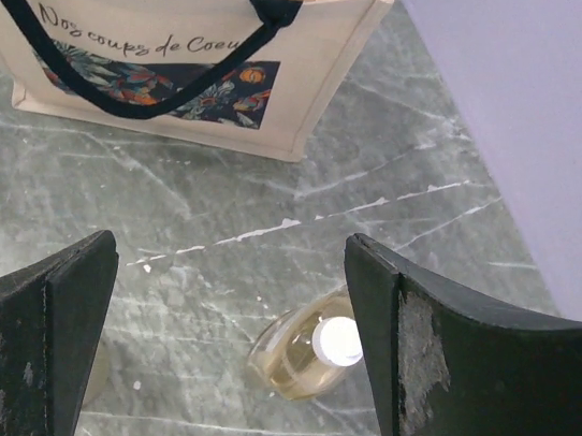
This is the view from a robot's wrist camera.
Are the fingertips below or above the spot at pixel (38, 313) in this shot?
above
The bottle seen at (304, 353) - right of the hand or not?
yes
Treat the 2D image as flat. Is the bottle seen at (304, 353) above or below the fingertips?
below
